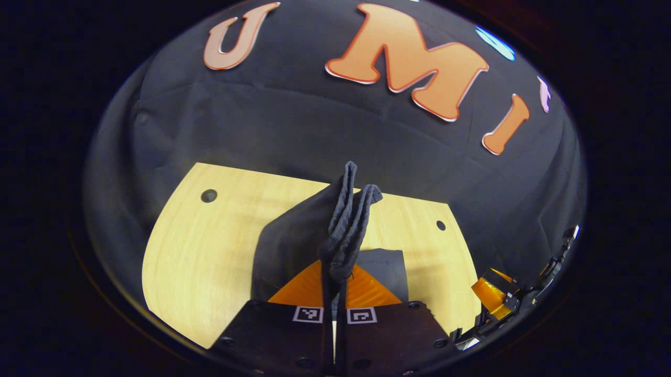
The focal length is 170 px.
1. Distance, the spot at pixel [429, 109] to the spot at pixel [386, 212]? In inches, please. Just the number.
15.6
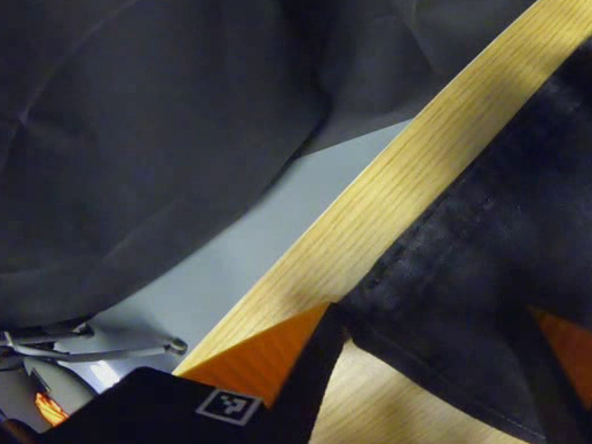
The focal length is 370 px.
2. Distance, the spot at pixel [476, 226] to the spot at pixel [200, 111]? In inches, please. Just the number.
15.9
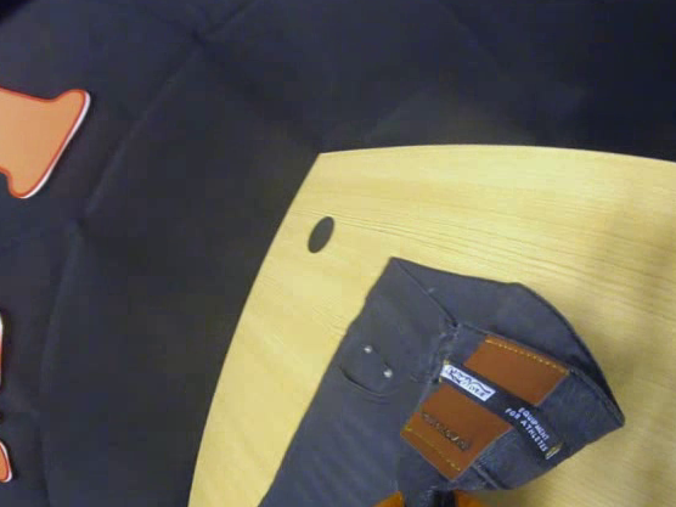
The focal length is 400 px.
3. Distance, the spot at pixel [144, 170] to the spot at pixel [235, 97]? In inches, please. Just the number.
6.6
